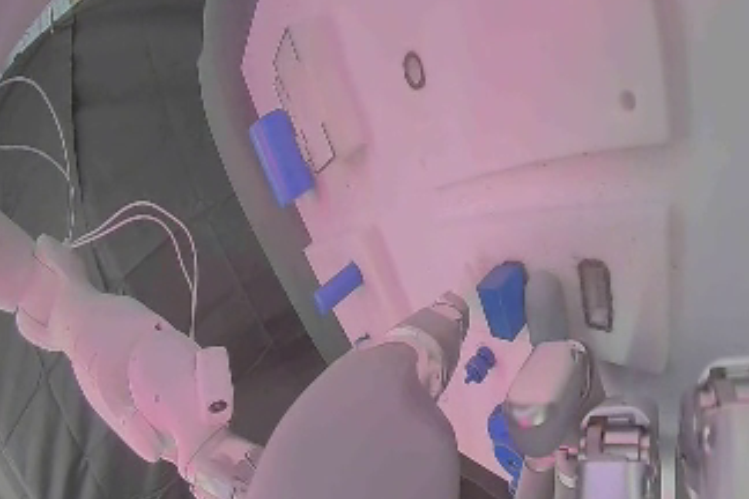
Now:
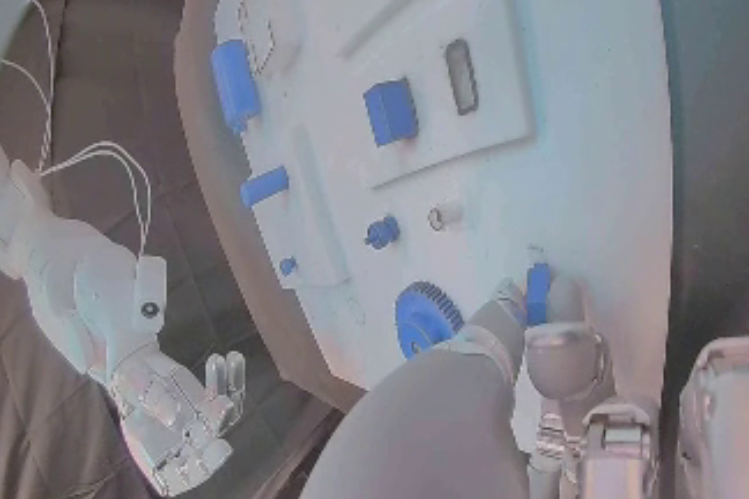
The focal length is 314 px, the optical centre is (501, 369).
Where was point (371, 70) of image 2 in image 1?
[472, 222]
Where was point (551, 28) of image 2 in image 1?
[707, 279]
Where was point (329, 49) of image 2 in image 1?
[409, 169]
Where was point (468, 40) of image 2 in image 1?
[611, 261]
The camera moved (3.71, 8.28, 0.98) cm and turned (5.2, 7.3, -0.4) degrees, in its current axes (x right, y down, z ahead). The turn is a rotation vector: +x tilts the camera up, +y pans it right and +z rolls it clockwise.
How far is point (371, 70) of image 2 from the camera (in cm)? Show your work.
Same point in image 1: (472, 222)
Lens distortion: too large to triangulate
Depth by eye ≈ 12.7 cm
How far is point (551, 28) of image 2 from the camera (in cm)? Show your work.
Same point in image 1: (707, 279)
Lens distortion: too large to triangulate
Depth by eye ≈ 8.7 cm
